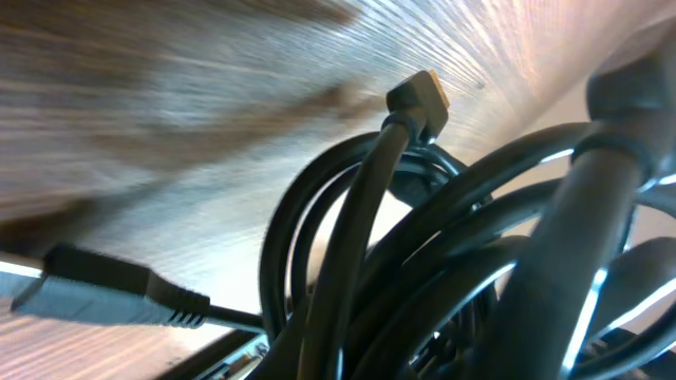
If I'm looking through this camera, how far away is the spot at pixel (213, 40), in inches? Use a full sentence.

The range from the camera to the spot at pixel (213, 40) is 2.6 inches.

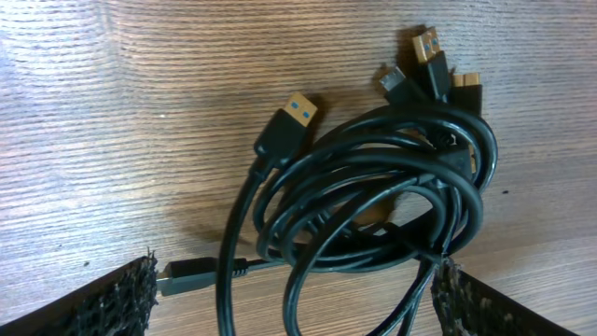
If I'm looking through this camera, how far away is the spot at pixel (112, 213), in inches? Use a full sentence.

The range from the camera to the spot at pixel (112, 213) is 5.7 inches.

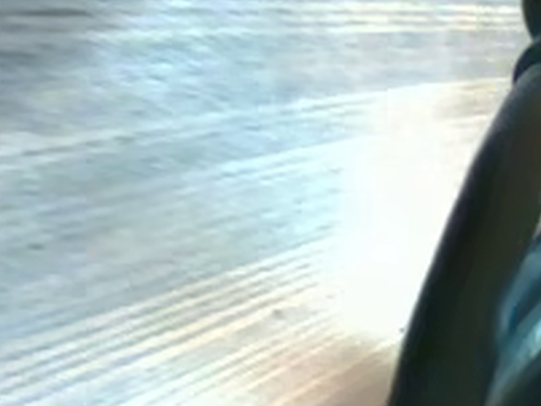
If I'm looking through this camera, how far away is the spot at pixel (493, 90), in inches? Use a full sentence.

The range from the camera to the spot at pixel (493, 90) is 8.1 inches.

